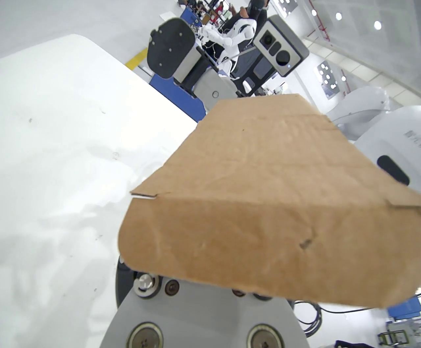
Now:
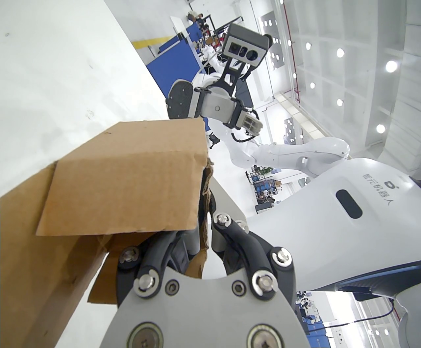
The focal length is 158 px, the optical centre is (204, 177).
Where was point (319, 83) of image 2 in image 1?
[346, 11]
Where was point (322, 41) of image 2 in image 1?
out of view
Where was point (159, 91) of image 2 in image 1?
[168, 102]
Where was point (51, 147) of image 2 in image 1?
[96, 196]
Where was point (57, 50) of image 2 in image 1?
[74, 114]
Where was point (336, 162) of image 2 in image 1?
[375, 118]
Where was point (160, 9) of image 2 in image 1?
[151, 9]
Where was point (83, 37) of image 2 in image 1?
[89, 90]
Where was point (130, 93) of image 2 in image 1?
[143, 119]
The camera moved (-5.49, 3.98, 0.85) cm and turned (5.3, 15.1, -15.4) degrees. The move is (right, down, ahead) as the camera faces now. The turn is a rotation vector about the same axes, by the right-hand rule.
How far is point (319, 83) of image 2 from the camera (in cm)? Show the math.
Same point in image 1: (346, 11)
Lens distortion: too large to triangulate
Estimated depth ≈ 524.3 cm
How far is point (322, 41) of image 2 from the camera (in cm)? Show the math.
Same point in image 1: out of view, so can't triangulate
Estimated depth ≈ 446.5 cm
